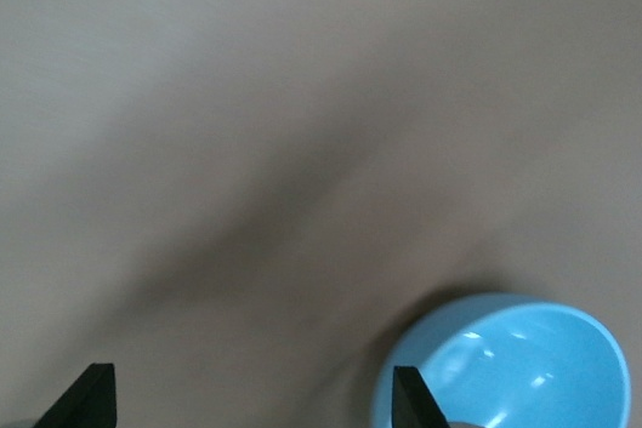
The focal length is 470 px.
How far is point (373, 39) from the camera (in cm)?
23.2
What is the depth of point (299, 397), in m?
0.266
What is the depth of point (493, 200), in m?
0.266
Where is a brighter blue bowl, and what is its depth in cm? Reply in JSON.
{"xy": [520, 366], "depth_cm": 27.8}
